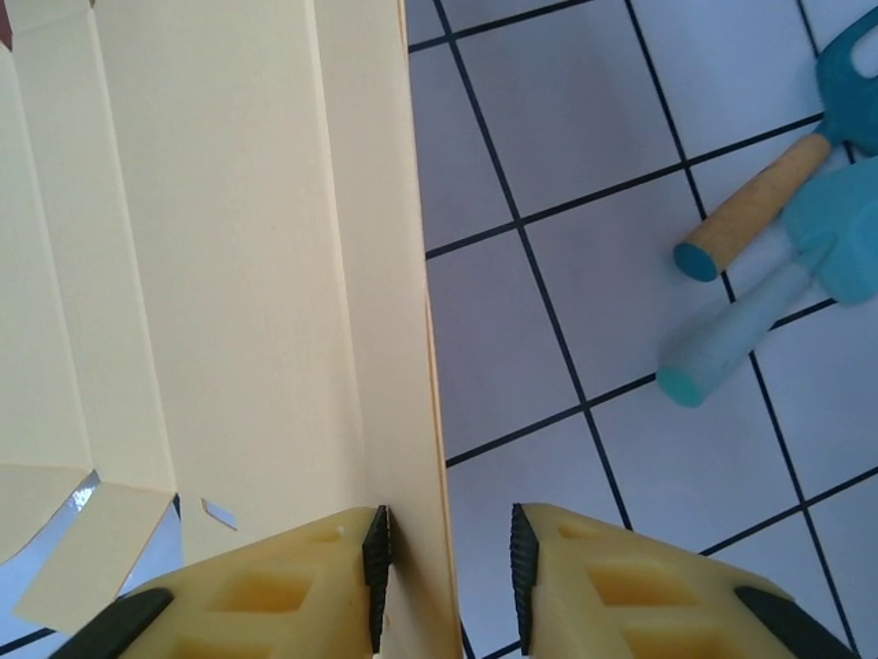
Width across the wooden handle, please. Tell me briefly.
About 2.1 cm across.
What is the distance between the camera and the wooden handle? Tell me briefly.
Somewhere near 27.1 cm.
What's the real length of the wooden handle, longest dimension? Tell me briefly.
Roughly 10.4 cm.
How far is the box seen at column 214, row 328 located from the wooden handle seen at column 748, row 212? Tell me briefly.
25.7 cm or so.
